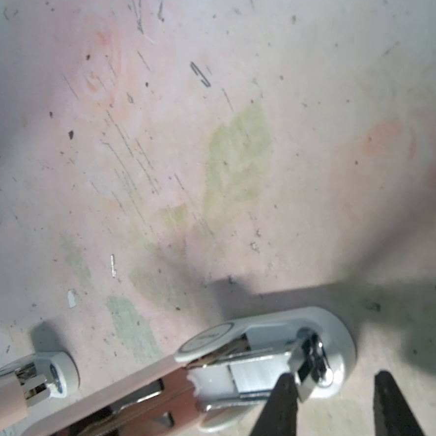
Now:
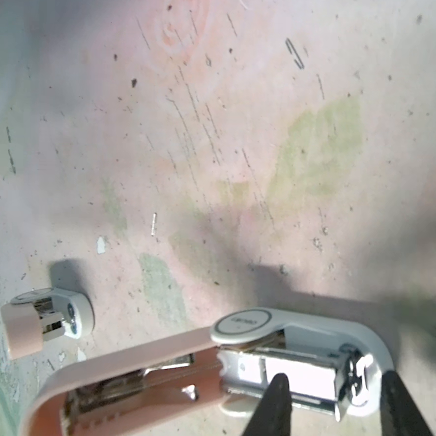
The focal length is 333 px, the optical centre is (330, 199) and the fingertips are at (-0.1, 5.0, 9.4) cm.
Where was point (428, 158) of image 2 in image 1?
[328, 143]
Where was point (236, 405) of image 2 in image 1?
[214, 420]
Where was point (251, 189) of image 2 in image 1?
[189, 210]
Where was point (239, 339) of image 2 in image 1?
[201, 352]
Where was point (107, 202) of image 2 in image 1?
[69, 255]
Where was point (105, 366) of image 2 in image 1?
[72, 411]
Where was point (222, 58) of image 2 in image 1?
[141, 93]
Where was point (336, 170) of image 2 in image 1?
[256, 173]
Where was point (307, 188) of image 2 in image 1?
[235, 197]
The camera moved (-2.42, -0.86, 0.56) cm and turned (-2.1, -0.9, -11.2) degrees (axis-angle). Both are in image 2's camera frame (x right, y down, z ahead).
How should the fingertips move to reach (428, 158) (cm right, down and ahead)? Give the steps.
Same point in image 1: (328, 143)
Lens distortion: small
Corrected for the turn = (328, 143) rotated by (2.1, 0.9, 11.2) degrees = (345, 132)
Disparity in x = 345 - 428 = -83 px
Pixels from centre = 345 - 330 = 15 px
Depth = (focal length · move right - pixels from centre · move ahead) / disparity = (333 · (-2.42) - 15 · 0.56) / (-83) = (-805.86 - 8.4) / (-83) = -814.26 / (-83) = 9.8 cm
Right of the camera = (x - centre x) · depth / focal length = (428 - 330) · 9.8 / 333 = 2.9 cm
Down from the camera = (y - centre y) · depth / focal length = (158 - 199) · 9.8 / 333 = -1.2 cm
Offset = (right, down, depth) - fingertips = (2.9, -1.2, 9.8) - (-0.1, 5.0, 9.4) = (3.0, -6.2, 0.4) cm
Between the fingers? no
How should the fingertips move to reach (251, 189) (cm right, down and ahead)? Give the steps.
Same point in image 1: (189, 210)
Lens distortion: small
Corrected for the turn = (189, 210) rotated by (2.1, 0.9, 11.2) degrees = (197, 171)
Disparity in x = 197 - 251 = -54 px
Pixels from centre = 197 - 330 = -133 px
Depth = (focal length · move right - pixels from centre · move ahead) / disparity = (333 · (-2.42) - (-133) · 0.56) / (-54) = (-805.86 - (-74.48)) / (-54) = -731.38 / (-54) = 13.5 cm
Right of the camera = (x - centre x) · depth / focal length = (251 - 330) · 13.5 / 333 = -3.2 cm
Down from the camera = (y - centre y) · depth / focal length = (189 - 199) · 13.5 / 333 = -0.4 cm
Offset = (right, down, depth) - fingertips = (-3.2, -0.4, 13.5) - (-0.1, 5.0, 9.4) = (-3.1, -5.4, 4.1) cm
Between the fingers? no
